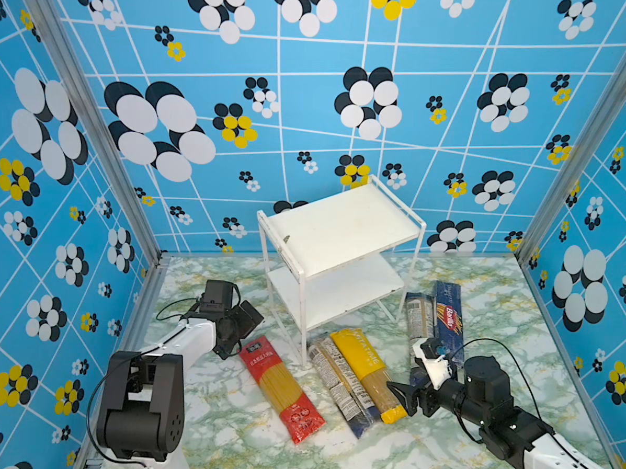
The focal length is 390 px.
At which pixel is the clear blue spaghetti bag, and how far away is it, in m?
(330, 366), 0.942 m
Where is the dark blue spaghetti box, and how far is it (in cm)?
(444, 293), 108.3 cm
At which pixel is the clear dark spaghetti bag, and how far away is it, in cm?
(420, 308), 105.5 cm
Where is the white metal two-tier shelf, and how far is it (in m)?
(329, 256), 0.766 m
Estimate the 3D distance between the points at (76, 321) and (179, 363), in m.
0.52
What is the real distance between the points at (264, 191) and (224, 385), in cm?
54.4
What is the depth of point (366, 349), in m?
0.98
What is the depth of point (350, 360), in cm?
96.8
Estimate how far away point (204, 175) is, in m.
1.05
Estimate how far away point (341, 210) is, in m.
0.86
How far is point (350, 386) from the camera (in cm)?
90.8
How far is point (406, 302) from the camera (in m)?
1.09
